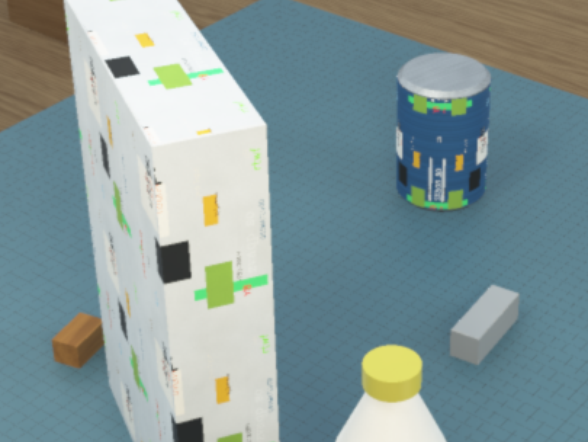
How far back from the lens is the block @ x=484, y=324, in m? Leave out the unit. 1.053
How far back from the lens is the spot at pixel x=399, y=274, in m? Leave out the unit. 1.149
How far back from the lens is the can @ x=442, y=131, in m? Leave out the unit. 1.177
How far back from the lens is the spot at pixel x=262, y=438, in m? Leave out the unit. 0.858
How far back from the lens is the spot at pixel x=267, y=399, in m? Leave out the unit. 0.844
How far back from the lens is the spot at pixel x=285, y=435, in m? Leave out the unit. 0.998
For this image, determine the depth of the spot at pixel x=119, y=375. (in m) Leave out the unit. 0.991
